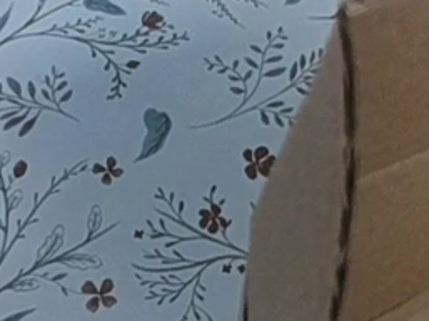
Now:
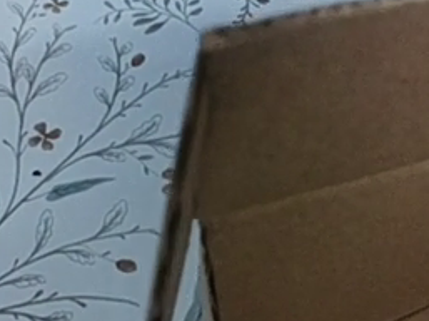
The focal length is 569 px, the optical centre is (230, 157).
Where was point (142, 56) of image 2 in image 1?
[23, 162]
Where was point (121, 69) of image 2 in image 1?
[5, 184]
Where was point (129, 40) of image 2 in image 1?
[5, 149]
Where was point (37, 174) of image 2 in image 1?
out of view
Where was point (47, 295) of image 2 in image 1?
out of view
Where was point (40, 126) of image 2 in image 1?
out of view
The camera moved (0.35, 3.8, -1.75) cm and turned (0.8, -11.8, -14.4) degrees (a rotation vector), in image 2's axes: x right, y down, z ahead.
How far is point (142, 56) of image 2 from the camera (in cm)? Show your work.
Same point in image 1: (23, 162)
Lens distortion: too large to triangulate
Depth ≈ 26.7 cm
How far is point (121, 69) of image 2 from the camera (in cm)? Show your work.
Same point in image 1: (5, 184)
Lens distortion: too large to triangulate
Depth ≈ 26.3 cm
